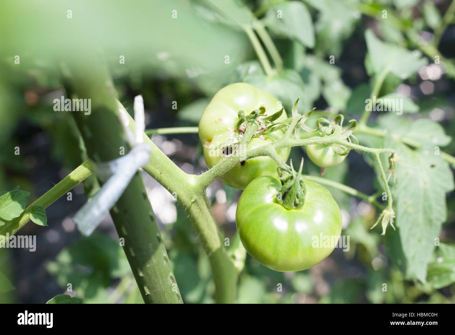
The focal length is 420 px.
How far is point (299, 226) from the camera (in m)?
0.25
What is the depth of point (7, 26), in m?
0.12
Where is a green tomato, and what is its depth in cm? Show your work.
Position in the image: (287, 225)
Edge pixels: (236, 214), (339, 236)
Apparent span = √((339 - 236)² + (236 - 214)²) = 105 px
Real span ≈ 6.3 cm
Depth = focal length × real span / apparent span = 420 × 6.3 / 105 = 25.2 cm
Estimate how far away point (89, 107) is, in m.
0.21
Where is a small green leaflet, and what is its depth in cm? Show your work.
Position in the image: (65, 299)
Edge pixels: (46, 302), (82, 299)
Apparent span = √((82 - 46)² + (302 - 299)²) = 36 px
Real span ≈ 2.3 cm
Depth = focal length × real span / apparent span = 420 × 2.3 / 36 = 26.8 cm
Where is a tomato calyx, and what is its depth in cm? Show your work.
Position in the image: (250, 128)
Edge pixels: (209, 149), (283, 107)
Apparent span = √((283 - 209)² + (149 - 107)²) = 85 px
Real span ≈ 5.3 cm
Depth = focal length × real span / apparent span = 420 × 5.3 / 85 = 26.2 cm
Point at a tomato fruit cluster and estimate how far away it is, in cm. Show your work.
Position in the image: (264, 186)
Edge pixels: (219, 91), (312, 265)
Apparent span = √((312 - 219)² + (265 - 91)²) = 197 px
Real span ≈ 12.1 cm
Depth = focal length × real span / apparent span = 420 × 12.1 / 197 = 25.8 cm
